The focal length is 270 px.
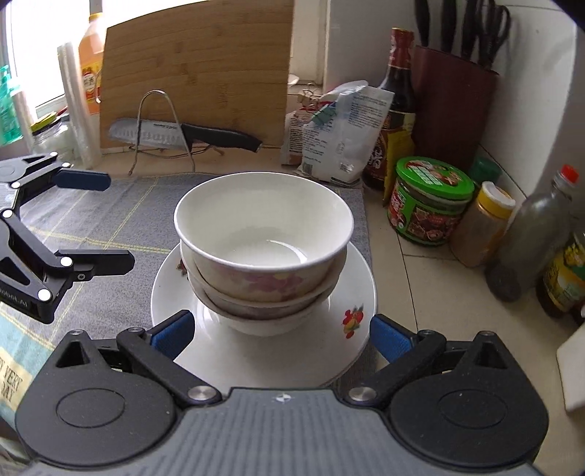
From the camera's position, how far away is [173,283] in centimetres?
21.7

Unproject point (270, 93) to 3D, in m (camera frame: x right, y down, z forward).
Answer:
(-0.018, -0.223, 0.340)

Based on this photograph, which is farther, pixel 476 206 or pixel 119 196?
pixel 119 196

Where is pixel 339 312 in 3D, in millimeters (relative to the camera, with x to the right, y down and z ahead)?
(45, 49, 211)

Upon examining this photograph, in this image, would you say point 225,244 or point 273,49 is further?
point 273,49

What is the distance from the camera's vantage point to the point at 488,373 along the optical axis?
5.1 cm

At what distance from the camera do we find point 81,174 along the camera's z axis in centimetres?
17.7

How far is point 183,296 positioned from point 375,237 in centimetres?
22.2

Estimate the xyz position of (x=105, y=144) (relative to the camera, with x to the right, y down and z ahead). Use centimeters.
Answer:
(-33.0, -19.8, 39.9)

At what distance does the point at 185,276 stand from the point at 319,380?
5.66 inches

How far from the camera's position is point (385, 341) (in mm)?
111

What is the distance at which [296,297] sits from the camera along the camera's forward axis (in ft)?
0.464

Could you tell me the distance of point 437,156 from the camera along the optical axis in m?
0.326

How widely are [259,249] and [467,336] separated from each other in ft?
0.710

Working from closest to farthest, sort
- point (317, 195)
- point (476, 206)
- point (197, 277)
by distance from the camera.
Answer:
point (197, 277) → point (317, 195) → point (476, 206)

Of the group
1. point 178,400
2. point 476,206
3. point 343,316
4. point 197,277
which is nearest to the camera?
point 178,400

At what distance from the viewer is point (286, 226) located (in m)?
0.194

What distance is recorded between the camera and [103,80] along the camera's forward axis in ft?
1.116

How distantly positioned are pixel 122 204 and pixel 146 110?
16.0 centimetres

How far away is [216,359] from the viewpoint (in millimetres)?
185

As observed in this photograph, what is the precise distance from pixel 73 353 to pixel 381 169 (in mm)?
386

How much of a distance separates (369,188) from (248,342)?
291mm

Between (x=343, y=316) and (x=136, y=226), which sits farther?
(x=136, y=226)
